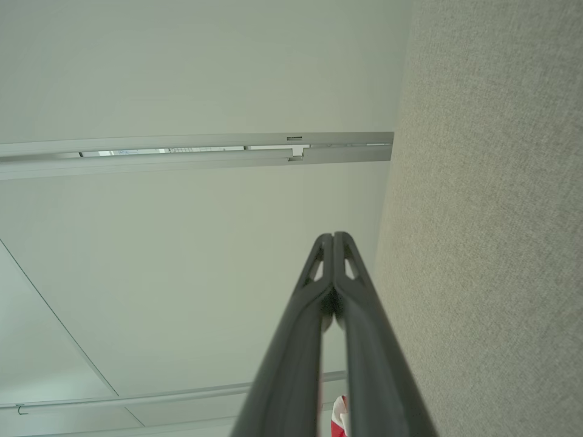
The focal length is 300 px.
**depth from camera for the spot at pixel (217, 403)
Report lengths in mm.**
1168 mm

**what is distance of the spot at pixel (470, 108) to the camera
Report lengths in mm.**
214 mm

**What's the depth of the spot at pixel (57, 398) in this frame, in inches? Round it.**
43 in

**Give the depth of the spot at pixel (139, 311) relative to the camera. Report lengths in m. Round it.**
0.88 m

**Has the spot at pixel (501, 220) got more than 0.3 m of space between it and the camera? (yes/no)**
no

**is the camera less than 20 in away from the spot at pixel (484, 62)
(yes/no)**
yes

